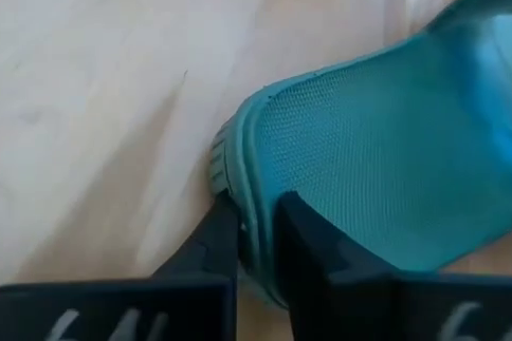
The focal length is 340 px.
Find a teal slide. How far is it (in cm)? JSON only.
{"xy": [405, 135], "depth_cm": 13.9}
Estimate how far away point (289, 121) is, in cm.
11.9
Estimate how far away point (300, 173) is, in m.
0.117
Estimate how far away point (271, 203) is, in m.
0.099
